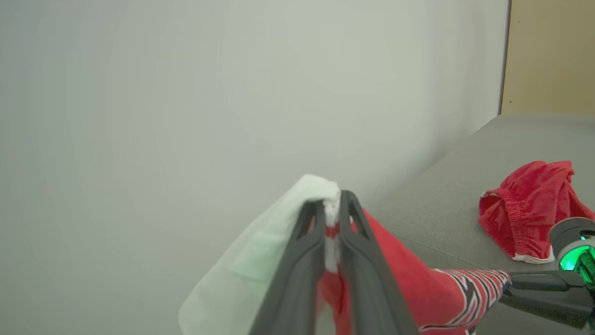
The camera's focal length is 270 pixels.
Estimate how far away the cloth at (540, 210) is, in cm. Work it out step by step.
Real size: about 16.0 cm
Edge pixels: (496, 242), (572, 188)
Size in the image = sqrt((572 - 496)^2 + (242 - 188)^2) = 93 px
Distance from the camera = focal length * real size / size in the image = 270 * 16.0 / 93 = 46.5 cm
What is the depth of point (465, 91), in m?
1.487
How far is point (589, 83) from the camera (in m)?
1.329
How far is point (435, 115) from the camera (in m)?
1.317
